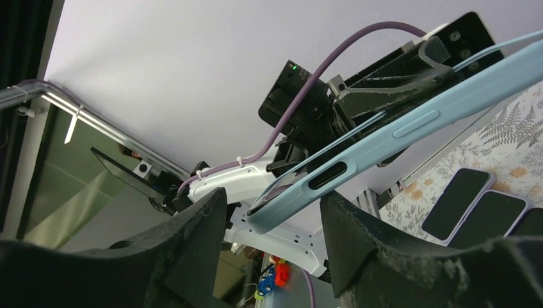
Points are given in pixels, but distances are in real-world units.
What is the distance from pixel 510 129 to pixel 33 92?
1.10 metres

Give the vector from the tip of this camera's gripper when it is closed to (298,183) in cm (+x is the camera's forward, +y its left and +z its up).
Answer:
(-2.6, -1.1, 0.7)

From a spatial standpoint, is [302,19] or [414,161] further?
[414,161]

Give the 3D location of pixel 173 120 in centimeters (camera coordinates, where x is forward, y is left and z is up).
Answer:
(77.5, 28.3, 10.3)

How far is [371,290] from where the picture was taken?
70mm

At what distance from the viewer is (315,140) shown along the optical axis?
1.008 ft

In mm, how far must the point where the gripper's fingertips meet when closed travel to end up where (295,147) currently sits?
198

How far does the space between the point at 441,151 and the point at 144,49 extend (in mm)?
772

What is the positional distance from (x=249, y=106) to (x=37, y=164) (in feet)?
10.96

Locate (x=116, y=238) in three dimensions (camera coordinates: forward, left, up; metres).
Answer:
(2.046, 1.172, -0.604)

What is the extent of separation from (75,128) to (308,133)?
3106mm

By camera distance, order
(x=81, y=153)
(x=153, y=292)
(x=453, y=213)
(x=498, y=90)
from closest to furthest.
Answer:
(x=153, y=292) < (x=498, y=90) < (x=453, y=213) < (x=81, y=153)

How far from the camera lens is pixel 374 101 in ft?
0.57

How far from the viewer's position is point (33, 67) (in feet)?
7.28

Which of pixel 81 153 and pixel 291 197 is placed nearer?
pixel 291 197

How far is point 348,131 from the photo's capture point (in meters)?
0.22

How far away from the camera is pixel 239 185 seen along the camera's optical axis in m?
0.40

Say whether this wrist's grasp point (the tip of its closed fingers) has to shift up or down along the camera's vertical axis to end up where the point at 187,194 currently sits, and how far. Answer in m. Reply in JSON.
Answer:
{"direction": "down", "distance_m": 0.043}

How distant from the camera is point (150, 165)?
82.0 centimetres

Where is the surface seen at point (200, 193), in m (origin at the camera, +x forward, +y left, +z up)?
(0.435, 0.115, -0.057)

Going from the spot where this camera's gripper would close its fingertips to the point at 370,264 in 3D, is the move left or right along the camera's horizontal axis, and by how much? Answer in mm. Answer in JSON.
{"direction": "right", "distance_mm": 26}

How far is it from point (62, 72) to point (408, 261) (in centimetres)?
95.0

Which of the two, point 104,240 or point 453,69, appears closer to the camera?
point 453,69

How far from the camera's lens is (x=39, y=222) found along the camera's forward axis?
3441 mm

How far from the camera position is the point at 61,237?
352.7 centimetres

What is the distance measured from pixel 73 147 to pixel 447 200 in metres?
3.29

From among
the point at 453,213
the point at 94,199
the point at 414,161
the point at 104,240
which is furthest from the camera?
the point at 94,199
